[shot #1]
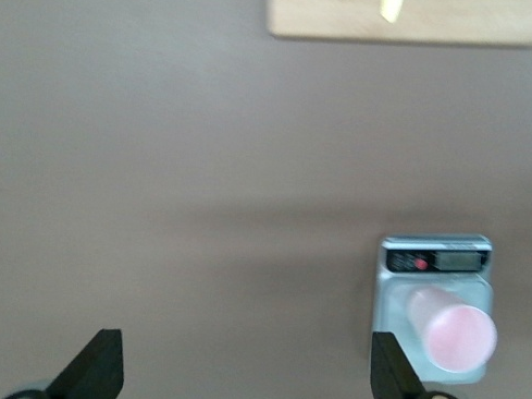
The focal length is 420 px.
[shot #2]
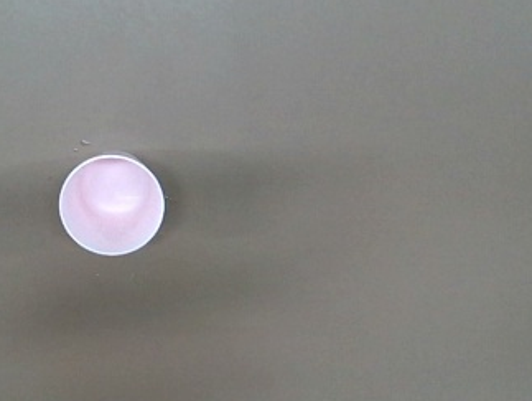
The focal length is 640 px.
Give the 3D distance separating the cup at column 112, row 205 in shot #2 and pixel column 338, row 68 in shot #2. Roughly 22.0 cm.
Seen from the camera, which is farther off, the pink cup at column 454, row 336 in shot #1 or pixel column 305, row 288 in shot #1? Pixel column 305, row 288 in shot #1, by depth.
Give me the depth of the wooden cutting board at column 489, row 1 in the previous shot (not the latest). Somewhere near 48.0 cm.
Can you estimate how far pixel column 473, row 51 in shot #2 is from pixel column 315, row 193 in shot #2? About 17.6 cm apart.
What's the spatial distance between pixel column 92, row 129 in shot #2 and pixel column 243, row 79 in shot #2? They're about 13.0 cm apart.
